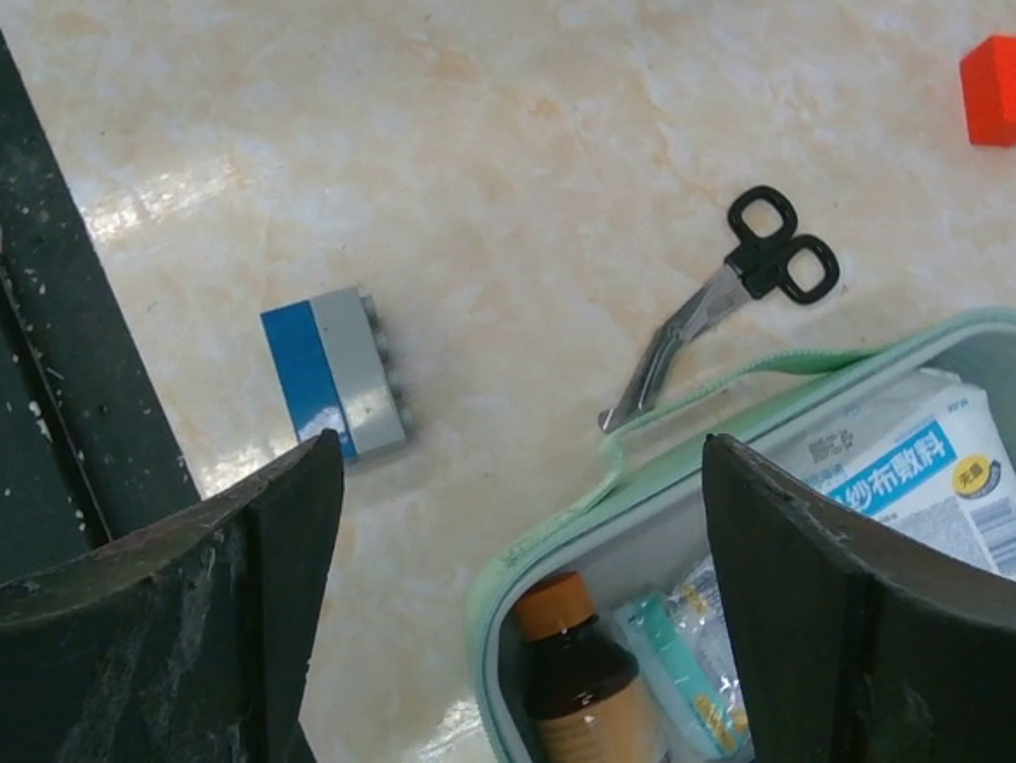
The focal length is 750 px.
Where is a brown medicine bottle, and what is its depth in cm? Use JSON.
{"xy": [588, 706], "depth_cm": 25.7}
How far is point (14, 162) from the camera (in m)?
0.320
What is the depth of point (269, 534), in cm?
10.7
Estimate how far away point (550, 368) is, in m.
0.333
